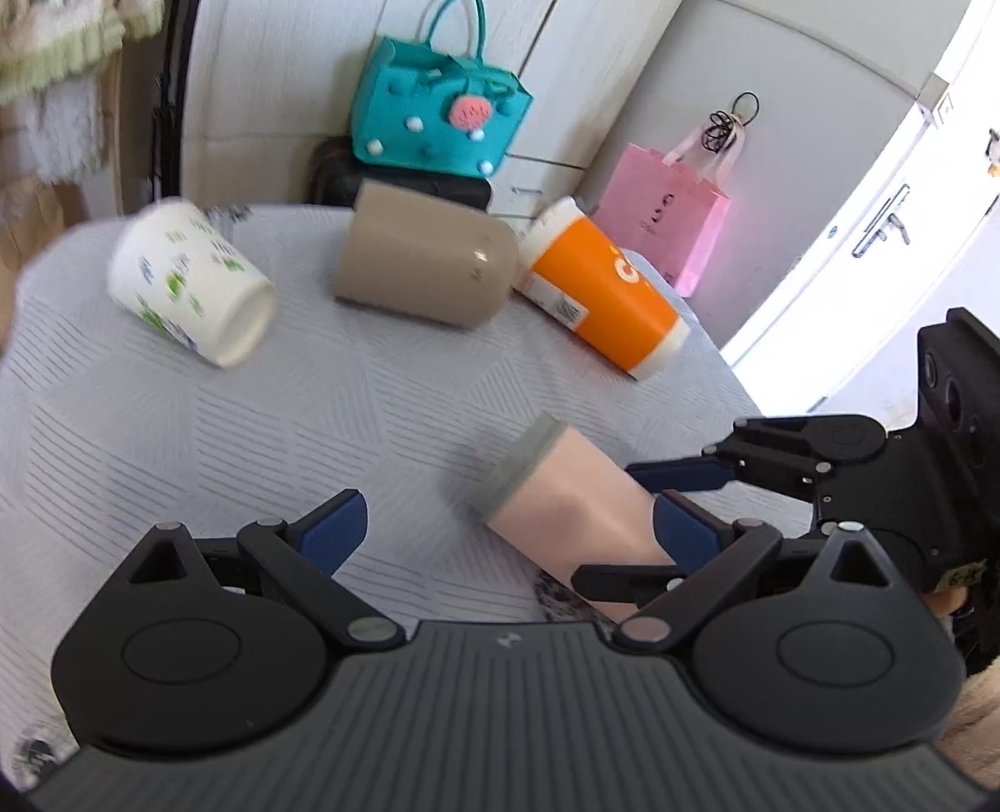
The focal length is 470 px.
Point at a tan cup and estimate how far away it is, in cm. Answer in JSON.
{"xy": [425, 275], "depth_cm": 26.3}
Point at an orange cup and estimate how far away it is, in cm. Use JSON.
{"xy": [599, 300], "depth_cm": 32.3}
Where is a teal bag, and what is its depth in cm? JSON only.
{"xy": [437, 118], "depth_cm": 70.4}
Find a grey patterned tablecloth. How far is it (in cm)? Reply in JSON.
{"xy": [249, 425], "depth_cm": 20.8}
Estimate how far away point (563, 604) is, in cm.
21.4
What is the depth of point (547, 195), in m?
1.259
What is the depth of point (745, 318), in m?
0.884
